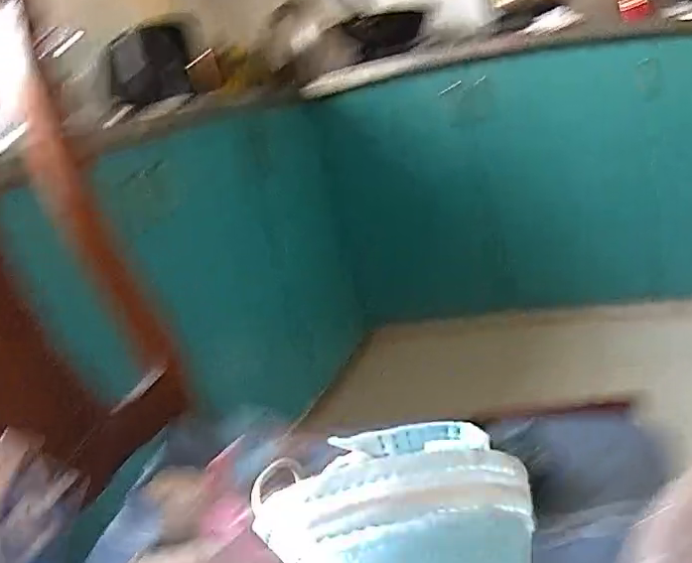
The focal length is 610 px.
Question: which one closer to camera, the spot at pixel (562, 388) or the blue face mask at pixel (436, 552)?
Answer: blue face mask at pixel (436, 552)

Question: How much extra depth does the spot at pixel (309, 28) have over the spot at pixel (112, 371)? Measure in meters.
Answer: 0.86

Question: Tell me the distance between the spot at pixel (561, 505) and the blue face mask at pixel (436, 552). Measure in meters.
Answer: 0.30

